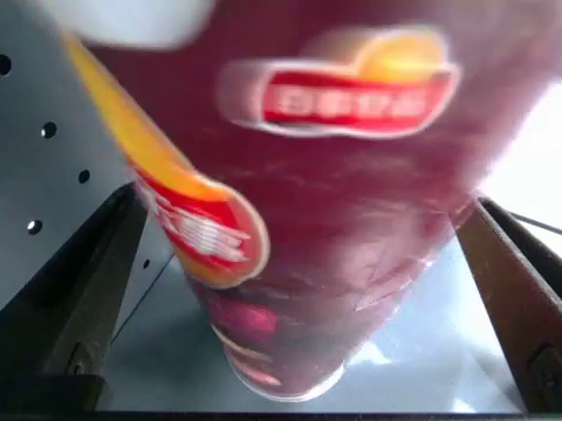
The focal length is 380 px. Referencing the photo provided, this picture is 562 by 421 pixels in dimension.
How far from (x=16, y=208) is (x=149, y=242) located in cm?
8.4

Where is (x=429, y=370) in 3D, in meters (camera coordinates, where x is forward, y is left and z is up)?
(0.198, -0.075, -0.081)

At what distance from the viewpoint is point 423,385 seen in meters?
0.193

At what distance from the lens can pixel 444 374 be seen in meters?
0.197

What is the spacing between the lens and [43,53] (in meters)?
0.115

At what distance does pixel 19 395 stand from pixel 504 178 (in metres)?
0.295

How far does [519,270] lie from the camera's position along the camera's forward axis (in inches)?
3.54

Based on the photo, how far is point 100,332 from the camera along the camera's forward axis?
0.088 meters

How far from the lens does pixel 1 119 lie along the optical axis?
109 mm

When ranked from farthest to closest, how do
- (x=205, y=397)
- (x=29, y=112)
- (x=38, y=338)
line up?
(x=205, y=397) → (x=29, y=112) → (x=38, y=338)

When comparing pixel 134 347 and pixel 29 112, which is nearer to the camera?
pixel 29 112

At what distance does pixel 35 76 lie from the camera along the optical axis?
11.5cm

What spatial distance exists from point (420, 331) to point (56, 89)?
0.199m

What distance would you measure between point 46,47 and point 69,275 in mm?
74

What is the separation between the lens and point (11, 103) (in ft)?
0.363

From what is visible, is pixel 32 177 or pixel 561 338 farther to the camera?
pixel 32 177

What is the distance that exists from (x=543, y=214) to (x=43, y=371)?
0.940 ft

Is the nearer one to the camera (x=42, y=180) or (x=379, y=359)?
(x=42, y=180)

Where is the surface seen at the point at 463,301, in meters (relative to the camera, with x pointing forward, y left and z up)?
(0.221, -0.102, -0.051)

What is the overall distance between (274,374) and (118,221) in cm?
8.4

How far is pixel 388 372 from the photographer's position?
0.644 feet

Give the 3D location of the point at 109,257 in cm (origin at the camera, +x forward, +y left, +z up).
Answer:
(9.2, 4.0, -1.1)

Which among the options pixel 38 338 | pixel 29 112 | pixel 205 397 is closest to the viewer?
pixel 38 338
